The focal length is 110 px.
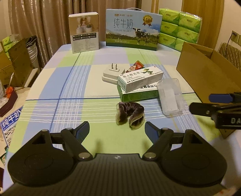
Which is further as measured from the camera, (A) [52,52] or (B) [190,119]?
(A) [52,52]

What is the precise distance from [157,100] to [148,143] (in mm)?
131

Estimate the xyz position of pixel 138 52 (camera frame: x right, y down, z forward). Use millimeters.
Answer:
(100, -212, 508)

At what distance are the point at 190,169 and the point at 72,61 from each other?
0.48m

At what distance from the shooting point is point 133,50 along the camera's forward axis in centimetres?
52.4

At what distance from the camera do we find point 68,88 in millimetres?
309

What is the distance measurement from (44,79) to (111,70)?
240 mm

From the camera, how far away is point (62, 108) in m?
0.26

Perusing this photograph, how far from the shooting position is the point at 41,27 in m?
0.96

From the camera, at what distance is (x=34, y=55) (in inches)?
39.69

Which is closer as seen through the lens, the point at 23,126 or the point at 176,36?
the point at 23,126

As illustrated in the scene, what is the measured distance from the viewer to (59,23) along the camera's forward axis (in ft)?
3.44

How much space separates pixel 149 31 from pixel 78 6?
1.03m

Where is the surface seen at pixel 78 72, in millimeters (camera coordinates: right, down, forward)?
(-134, -82, 369)

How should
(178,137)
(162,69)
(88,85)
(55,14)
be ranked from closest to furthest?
(178,137) → (88,85) → (162,69) → (55,14)

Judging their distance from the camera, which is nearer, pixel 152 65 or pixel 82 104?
pixel 82 104

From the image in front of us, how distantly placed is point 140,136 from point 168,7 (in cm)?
91.2

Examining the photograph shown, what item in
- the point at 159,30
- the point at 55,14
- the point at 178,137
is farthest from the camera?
the point at 55,14

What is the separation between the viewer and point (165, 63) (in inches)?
17.56

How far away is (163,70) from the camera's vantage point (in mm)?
403

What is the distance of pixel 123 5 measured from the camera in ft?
3.44

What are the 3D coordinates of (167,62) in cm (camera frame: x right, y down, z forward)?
(22.3, -15.3, 45.8)

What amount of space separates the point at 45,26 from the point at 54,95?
1.31 meters
